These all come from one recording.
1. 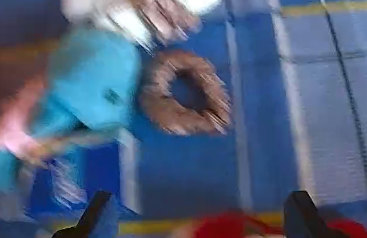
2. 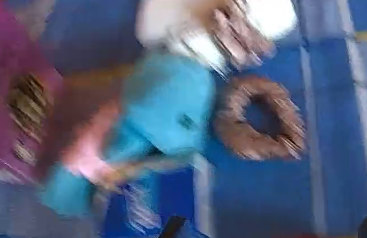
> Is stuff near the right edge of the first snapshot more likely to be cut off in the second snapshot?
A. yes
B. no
A
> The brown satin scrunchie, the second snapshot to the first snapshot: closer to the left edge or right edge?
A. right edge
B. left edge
B
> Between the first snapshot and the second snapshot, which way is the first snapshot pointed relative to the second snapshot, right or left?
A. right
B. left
A
